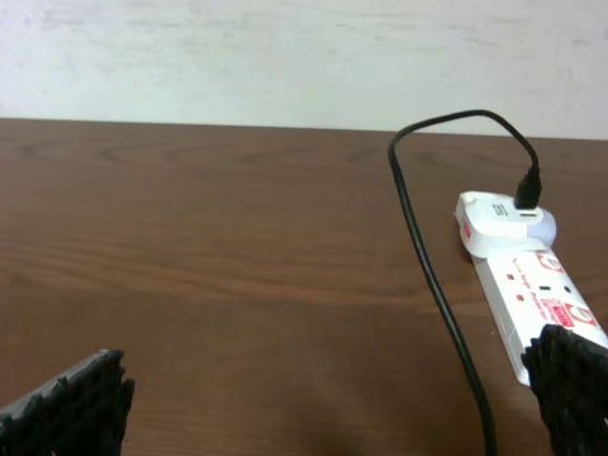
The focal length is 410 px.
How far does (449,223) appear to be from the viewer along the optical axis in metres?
0.411

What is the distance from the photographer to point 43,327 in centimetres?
31.0

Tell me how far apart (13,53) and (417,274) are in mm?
621

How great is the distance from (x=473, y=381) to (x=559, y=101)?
46.2 centimetres

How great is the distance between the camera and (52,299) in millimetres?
333

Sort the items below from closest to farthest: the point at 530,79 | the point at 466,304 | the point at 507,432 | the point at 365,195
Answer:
the point at 507,432 → the point at 466,304 → the point at 365,195 → the point at 530,79

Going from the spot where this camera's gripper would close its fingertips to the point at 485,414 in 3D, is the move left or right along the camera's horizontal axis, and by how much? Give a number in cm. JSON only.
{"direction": "right", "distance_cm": 11.1}

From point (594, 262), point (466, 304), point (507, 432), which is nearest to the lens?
point (507, 432)

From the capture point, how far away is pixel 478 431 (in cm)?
24.3

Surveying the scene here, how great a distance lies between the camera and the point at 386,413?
0.252m

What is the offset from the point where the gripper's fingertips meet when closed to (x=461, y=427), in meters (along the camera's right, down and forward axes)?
(0.093, 0.086, 0.149)

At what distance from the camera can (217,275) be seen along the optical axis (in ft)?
1.164

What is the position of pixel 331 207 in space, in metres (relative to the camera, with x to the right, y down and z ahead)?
(0.029, -0.022, 0.436)

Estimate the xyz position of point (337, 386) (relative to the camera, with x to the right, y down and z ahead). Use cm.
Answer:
(2.2, 10.4, 26.8)

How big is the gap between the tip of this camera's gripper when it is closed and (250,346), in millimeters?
209

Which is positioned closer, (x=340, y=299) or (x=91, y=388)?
(x=91, y=388)

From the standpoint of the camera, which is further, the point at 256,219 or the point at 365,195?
the point at 365,195

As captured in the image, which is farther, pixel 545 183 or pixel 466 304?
pixel 545 183

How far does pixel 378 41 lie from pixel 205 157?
272 mm

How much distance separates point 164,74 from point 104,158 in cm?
14.8

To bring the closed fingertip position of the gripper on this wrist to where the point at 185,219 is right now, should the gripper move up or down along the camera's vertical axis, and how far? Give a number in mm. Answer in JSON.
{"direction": "up", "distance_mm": 43}

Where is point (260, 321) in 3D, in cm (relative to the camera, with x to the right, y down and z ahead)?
(-3.3, 7.1, 31.3)

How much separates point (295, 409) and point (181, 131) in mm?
462

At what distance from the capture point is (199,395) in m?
0.263

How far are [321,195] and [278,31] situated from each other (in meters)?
0.245

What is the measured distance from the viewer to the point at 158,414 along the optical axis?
0.254m

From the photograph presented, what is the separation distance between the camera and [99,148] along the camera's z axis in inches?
21.77
